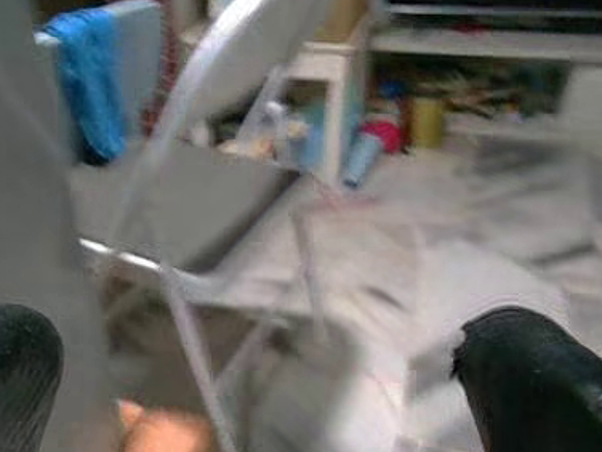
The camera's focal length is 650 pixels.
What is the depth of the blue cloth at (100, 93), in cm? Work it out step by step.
True size ≈ 22.5 cm
Opposite edges: (74, 12), (120, 152)
Size in the image = √((120 − 74)² + (152 − 12)²) = 147 px
Distance from the camera = focal length × true size ÷ size in the image = 650 × 22.5 ÷ 147 = 99.5 cm
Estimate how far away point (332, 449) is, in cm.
109.4
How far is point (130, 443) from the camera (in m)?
0.886
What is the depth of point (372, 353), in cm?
127.5
